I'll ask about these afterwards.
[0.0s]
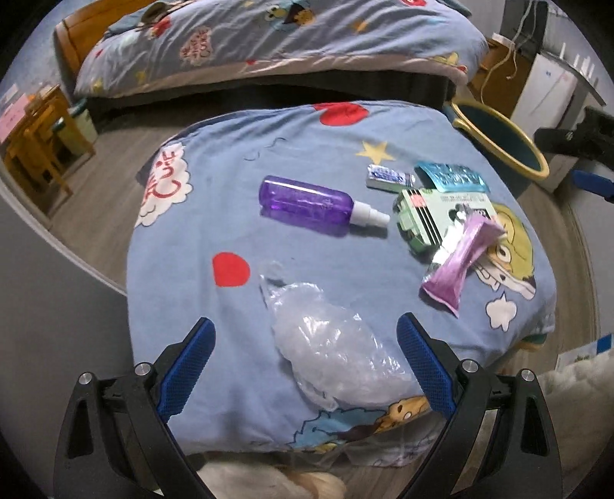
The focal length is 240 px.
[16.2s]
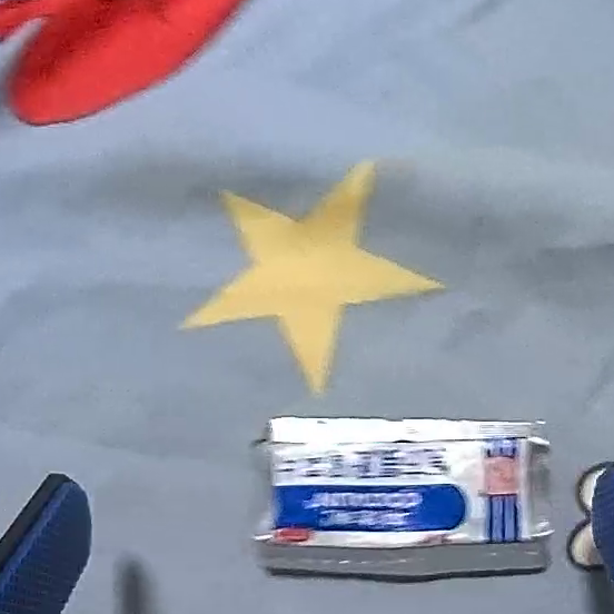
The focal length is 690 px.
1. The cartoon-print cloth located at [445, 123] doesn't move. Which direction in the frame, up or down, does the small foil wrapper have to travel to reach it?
Up
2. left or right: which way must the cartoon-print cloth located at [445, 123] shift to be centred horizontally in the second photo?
Left
